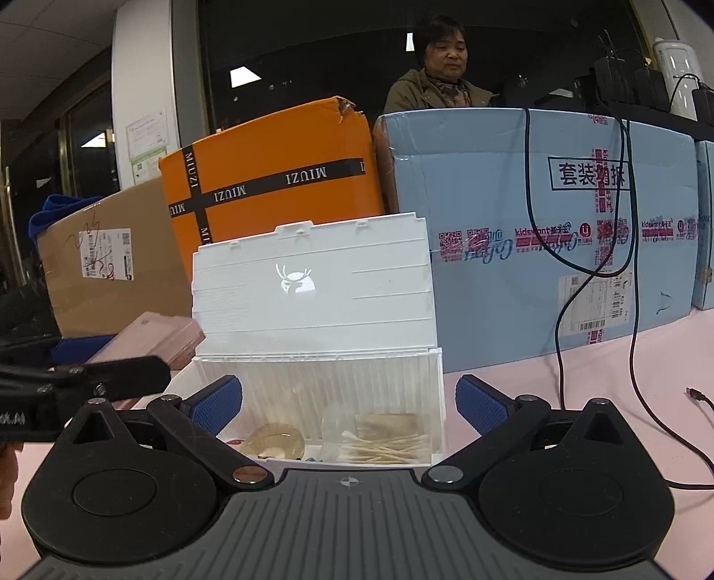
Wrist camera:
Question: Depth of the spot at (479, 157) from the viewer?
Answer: about 28.4 cm

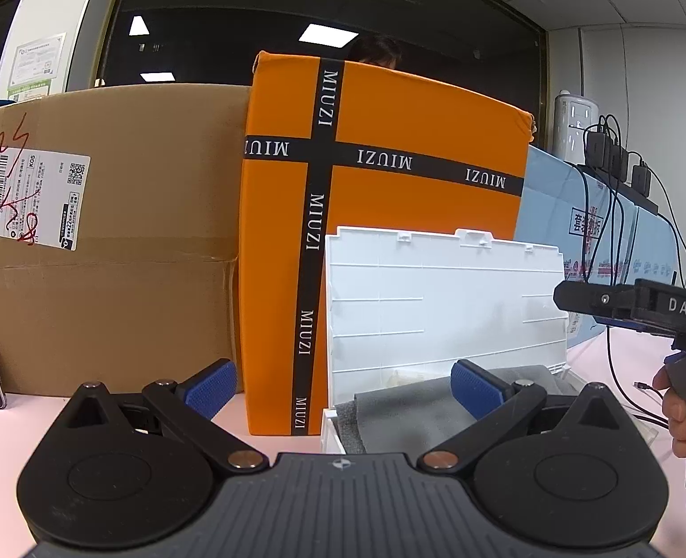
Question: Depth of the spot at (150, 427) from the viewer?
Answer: about 8.2 cm

